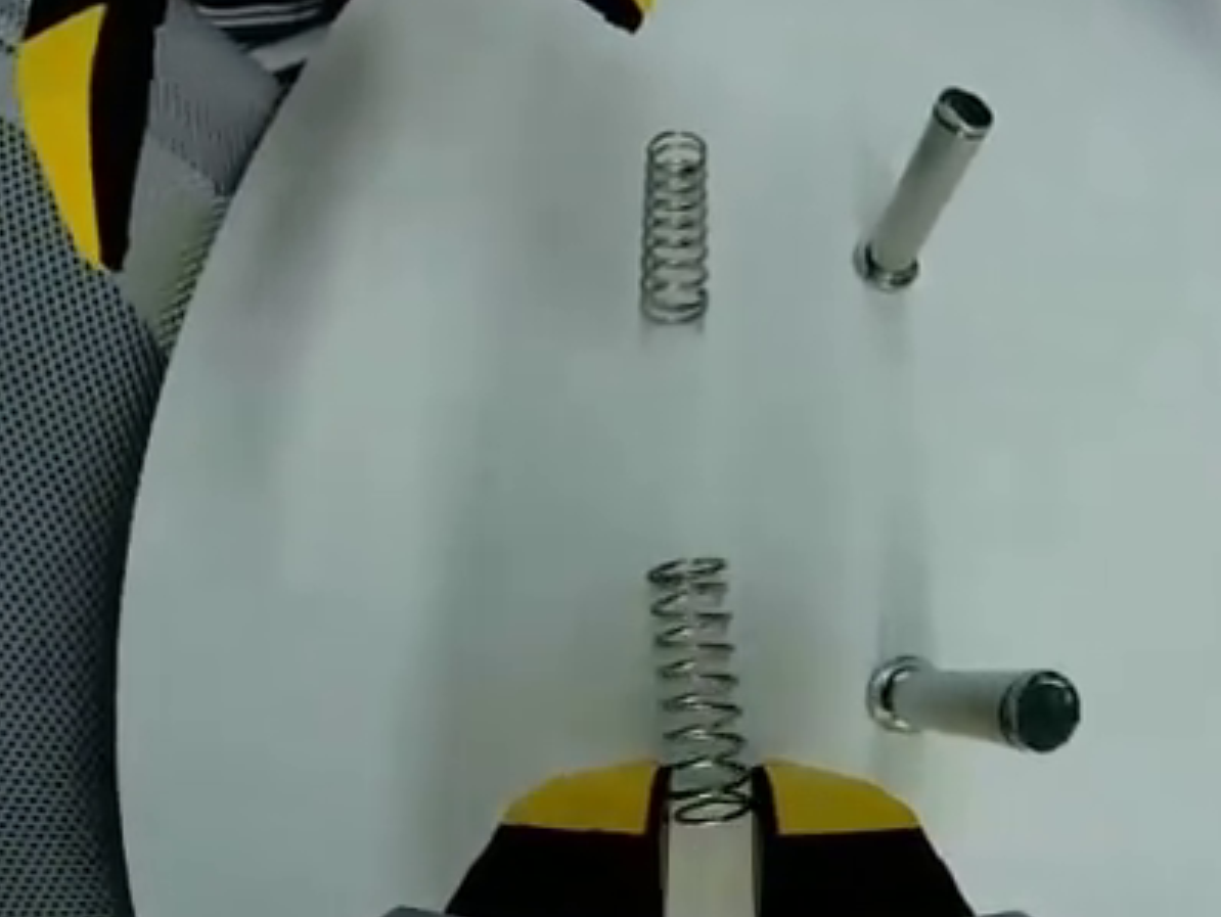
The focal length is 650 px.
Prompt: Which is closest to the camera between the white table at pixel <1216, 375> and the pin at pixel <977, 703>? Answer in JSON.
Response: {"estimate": "pin"}

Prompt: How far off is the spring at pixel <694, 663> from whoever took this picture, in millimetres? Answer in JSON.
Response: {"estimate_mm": 127}

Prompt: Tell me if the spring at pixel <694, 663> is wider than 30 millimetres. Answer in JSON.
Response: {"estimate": false}

